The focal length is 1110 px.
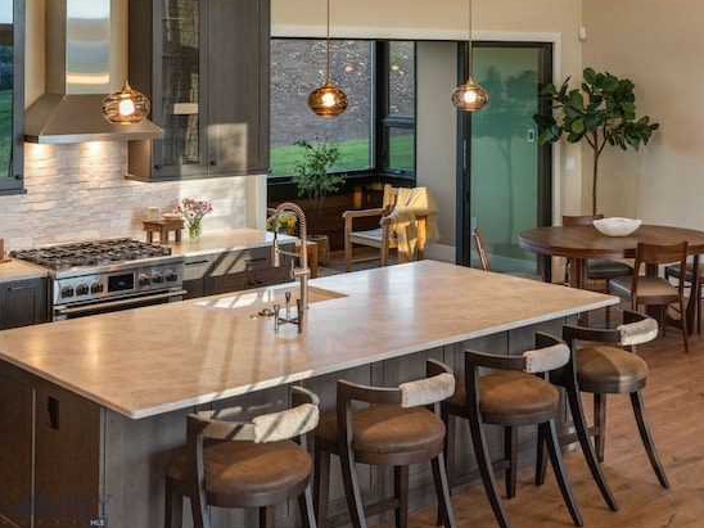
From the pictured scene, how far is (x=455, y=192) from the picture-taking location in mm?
11635

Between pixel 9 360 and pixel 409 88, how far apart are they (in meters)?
8.80

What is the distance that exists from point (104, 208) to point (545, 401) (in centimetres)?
377

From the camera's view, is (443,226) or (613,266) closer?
(613,266)

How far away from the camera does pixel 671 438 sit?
20.8 ft

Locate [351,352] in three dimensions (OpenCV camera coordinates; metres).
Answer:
(0.00, 0.37, 4.63)

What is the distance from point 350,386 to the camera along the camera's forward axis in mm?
4297

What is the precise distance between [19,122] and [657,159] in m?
6.05

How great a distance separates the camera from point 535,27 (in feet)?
34.0

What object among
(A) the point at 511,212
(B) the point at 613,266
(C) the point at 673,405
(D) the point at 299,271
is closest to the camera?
(D) the point at 299,271

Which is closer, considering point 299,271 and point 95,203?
point 299,271

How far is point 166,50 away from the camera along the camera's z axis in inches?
287

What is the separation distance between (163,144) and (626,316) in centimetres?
334

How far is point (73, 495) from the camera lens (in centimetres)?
419

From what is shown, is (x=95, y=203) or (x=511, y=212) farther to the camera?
(x=511, y=212)

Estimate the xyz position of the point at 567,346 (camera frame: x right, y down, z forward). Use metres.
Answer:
(0.98, 0.38, 5.03)

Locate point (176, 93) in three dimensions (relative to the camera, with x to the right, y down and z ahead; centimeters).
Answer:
(-117, -114, 742)

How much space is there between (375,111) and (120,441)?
30.3ft

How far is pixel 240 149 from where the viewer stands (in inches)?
307

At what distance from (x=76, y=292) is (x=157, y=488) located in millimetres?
2586

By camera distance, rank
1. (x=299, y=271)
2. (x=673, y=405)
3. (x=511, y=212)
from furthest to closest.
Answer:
(x=511, y=212) → (x=673, y=405) → (x=299, y=271)

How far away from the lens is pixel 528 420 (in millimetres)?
4860

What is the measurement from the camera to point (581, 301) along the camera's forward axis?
570cm
